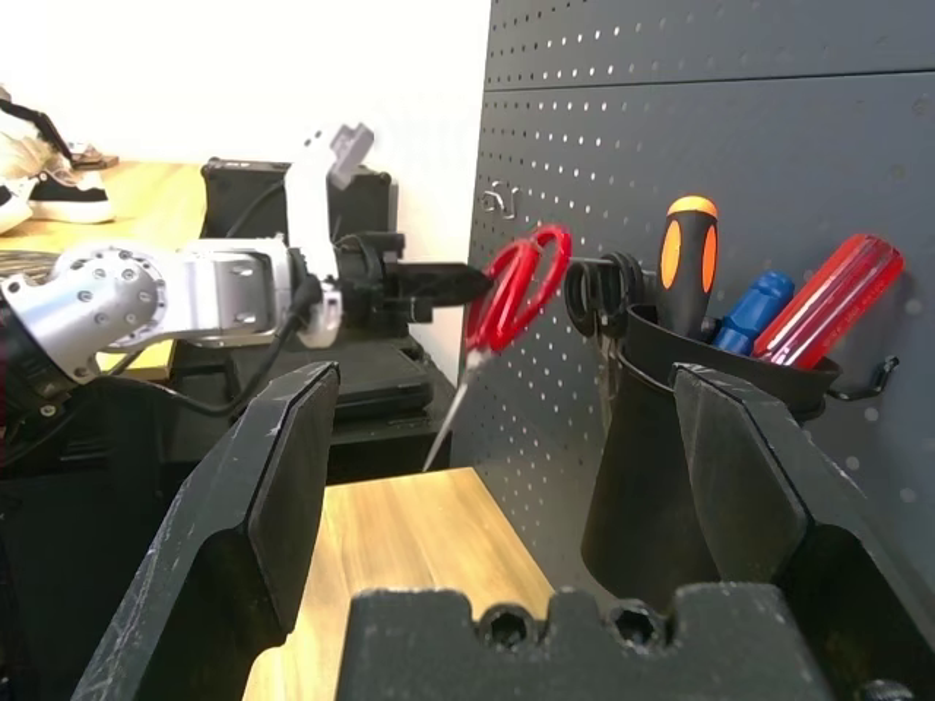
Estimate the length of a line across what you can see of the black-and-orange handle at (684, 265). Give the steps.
True size ≈ 2.4 cm
Opposite edges: (659, 262), (715, 269)
Size in pixels = √((715 − 659)² + (269 − 262)²) = 56 px
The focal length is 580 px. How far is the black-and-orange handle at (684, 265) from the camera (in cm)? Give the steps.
Distance = focal length × true size ÷ size in pixels = 580 × 2.4 ÷ 56 = 24.9 cm
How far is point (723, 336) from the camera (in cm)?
25.6
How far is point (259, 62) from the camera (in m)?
1.646
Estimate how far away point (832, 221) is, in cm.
26.2
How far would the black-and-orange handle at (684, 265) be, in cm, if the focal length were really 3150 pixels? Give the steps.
Distance = focal length × true size ÷ size in pixels = 3150 × 2.4 ÷ 56 = 135.0 cm
